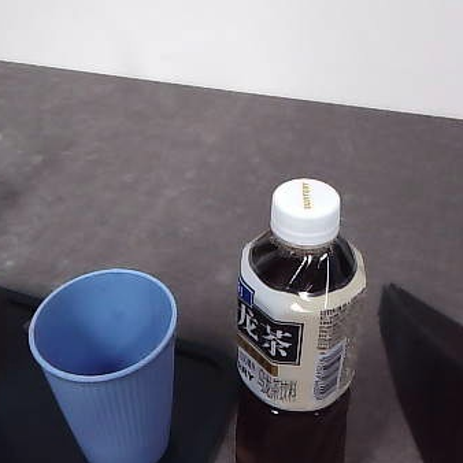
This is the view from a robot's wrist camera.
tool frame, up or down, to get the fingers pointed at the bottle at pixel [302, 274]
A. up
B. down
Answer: B.
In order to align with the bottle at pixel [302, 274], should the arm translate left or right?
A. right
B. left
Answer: A.
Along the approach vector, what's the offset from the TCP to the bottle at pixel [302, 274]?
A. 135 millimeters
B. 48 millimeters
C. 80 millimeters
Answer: A.
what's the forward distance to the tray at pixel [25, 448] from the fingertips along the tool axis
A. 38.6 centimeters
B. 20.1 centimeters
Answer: B.
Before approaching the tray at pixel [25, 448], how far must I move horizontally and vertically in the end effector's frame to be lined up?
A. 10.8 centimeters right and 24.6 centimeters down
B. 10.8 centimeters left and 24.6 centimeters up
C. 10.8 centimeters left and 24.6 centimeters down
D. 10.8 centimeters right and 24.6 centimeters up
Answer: C.
